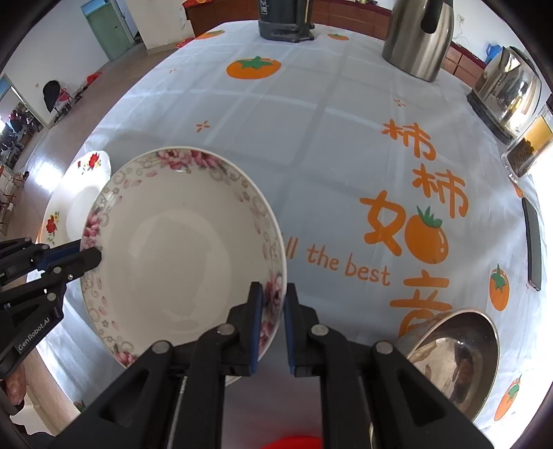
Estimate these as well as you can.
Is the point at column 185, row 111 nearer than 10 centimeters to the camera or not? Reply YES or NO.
NO
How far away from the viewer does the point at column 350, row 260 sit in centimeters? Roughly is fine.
About 16 centimeters from the camera.
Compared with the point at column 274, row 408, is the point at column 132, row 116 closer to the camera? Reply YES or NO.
NO
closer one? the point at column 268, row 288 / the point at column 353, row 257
The point at column 268, row 288 is closer.
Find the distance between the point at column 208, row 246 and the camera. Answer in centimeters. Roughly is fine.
15 centimeters or so.
